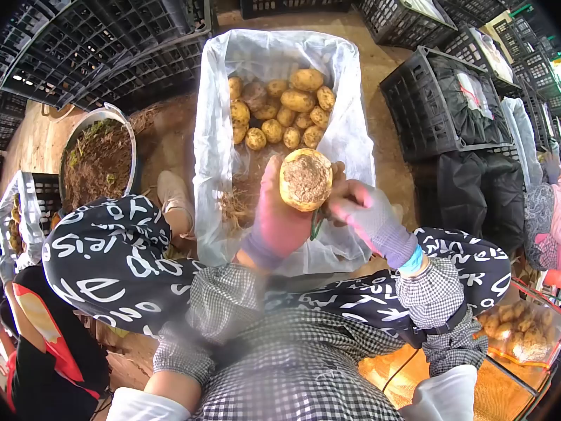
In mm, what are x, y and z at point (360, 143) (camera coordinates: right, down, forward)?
(159, -133, 398)

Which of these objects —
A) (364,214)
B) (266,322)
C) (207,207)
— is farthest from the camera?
(207,207)

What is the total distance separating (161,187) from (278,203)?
49.5 centimetres

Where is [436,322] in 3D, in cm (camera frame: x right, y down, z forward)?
(21.8, 15.4, 21.3)

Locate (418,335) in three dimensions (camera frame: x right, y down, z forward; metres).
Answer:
(0.224, 0.201, 0.253)

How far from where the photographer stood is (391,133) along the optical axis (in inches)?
27.01

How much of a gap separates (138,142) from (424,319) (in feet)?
3.078

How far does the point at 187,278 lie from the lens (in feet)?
1.003

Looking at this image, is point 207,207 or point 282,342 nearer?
point 282,342

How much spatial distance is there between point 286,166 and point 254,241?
10.3cm

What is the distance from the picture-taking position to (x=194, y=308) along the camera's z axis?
264 millimetres

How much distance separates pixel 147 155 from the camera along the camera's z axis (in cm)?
65.4

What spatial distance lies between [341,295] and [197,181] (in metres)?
0.339

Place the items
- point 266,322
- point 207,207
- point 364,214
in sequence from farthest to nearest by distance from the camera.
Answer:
point 207,207, point 266,322, point 364,214

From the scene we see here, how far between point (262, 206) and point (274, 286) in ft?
0.927

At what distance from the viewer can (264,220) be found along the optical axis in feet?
0.875

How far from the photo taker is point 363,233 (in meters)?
0.255

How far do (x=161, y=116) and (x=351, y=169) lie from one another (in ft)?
2.224

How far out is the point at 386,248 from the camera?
0.243 meters

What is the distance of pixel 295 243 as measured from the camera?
0.955ft

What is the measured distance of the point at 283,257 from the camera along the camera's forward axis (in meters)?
0.287

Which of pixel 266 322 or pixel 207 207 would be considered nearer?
pixel 266 322

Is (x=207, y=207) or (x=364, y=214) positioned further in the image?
(x=207, y=207)
